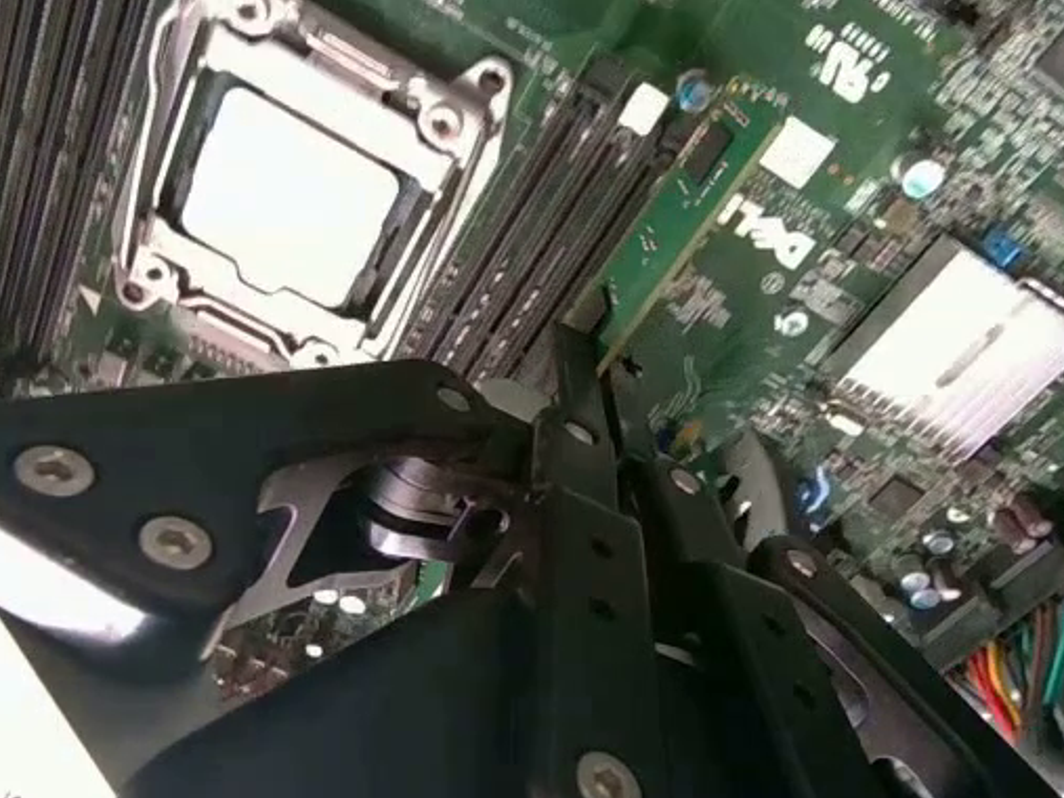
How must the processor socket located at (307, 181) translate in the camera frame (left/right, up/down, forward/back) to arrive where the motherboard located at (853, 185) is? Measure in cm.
right: 12.6 centimetres, down: 0.1 centimetres and back: 0.1 centimetres
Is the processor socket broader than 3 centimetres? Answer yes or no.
yes
